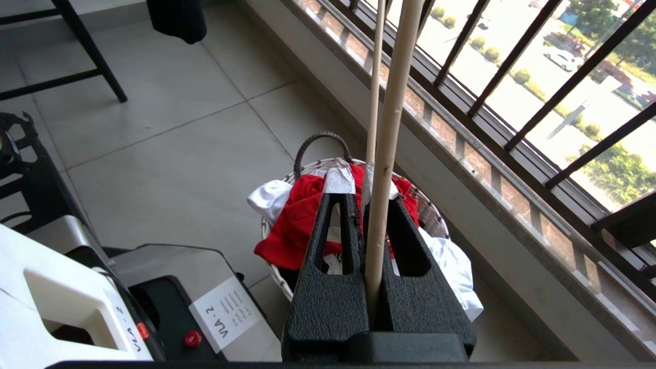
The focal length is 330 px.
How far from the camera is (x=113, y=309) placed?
0.360 m

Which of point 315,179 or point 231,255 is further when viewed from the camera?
point 231,255

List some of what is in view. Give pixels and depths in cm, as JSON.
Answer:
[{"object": "basket", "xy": [435, 226], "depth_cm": 67.2}]

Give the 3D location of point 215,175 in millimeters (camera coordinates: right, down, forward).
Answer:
(-359, -27, 1044)

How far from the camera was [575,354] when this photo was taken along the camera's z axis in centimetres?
83.7

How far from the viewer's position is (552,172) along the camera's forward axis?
0.796 meters

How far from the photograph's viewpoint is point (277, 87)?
50.39 inches

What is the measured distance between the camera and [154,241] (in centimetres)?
90.6

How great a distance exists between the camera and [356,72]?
3.330ft

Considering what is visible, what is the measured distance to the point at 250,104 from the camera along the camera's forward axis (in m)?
1.218

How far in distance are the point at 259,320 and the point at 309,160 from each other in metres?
0.623

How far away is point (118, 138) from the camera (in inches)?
41.77

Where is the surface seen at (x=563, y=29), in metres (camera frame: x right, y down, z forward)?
(0.456, -0.299, 0.646)

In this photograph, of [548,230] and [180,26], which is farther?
[548,230]

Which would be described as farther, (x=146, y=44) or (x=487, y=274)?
(x=146, y=44)

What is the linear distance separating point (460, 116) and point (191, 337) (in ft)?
2.615

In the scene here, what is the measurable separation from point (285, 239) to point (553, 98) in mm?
614

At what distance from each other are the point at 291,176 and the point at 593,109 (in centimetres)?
63.1
